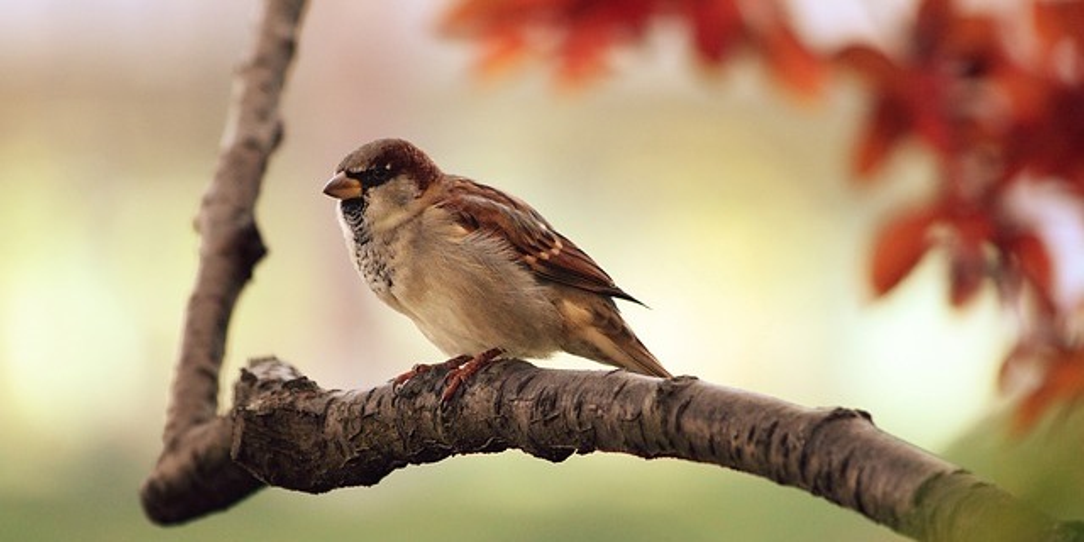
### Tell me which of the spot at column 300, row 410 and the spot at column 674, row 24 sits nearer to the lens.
the spot at column 300, row 410

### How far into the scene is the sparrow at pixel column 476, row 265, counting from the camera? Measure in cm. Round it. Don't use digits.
seventy-three centimetres

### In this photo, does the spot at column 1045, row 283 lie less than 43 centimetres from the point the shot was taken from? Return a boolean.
false

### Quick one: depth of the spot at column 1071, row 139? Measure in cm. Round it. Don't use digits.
seventy-six centimetres

